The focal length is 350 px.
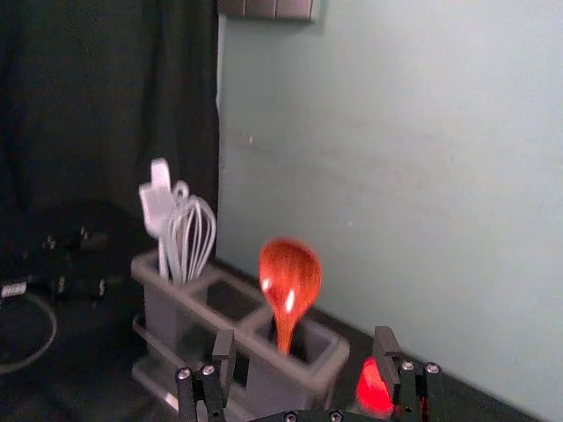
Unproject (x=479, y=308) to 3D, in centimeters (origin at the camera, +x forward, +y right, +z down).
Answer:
(72.9, 42.2, 20.5)

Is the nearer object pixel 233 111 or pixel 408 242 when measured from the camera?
pixel 408 242

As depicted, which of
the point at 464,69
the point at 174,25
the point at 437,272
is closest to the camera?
the point at 464,69

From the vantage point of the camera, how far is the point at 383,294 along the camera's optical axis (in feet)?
2.77

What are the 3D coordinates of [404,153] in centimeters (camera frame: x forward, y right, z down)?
(72.9, 26.0, -12.4)

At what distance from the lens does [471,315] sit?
2.440 feet

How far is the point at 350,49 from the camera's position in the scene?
0.73m

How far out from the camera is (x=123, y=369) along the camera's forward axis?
427 mm

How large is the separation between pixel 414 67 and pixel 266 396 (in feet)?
2.11

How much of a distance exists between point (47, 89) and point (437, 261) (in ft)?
2.98

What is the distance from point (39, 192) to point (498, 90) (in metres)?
0.97

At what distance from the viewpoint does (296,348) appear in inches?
12.52

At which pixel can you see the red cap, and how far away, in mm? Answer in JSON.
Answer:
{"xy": [375, 387], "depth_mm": 248}

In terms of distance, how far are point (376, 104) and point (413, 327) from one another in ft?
1.73

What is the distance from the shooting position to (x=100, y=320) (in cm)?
49.8

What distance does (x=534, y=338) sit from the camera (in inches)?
27.04

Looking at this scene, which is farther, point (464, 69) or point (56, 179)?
point (56, 179)

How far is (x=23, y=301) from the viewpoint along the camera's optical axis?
509mm
